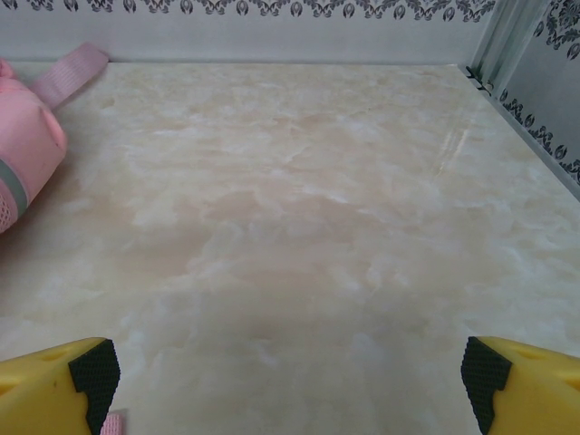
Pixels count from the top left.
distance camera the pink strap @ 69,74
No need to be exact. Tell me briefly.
34 cm from the camera.
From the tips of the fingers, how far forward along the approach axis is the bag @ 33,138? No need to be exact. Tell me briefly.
Close to 14 cm.
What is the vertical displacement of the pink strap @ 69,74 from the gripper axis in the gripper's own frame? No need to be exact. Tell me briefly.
5 cm up in the tool frame.
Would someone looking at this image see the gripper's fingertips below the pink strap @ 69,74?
Yes.
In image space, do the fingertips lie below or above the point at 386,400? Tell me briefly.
The fingertips appear above the point at 386,400 in the image.
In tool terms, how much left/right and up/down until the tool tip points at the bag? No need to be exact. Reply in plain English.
Needs 15 cm left and 3 cm up to point at the bag.
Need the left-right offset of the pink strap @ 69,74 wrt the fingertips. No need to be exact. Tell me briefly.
That's 21 cm left.
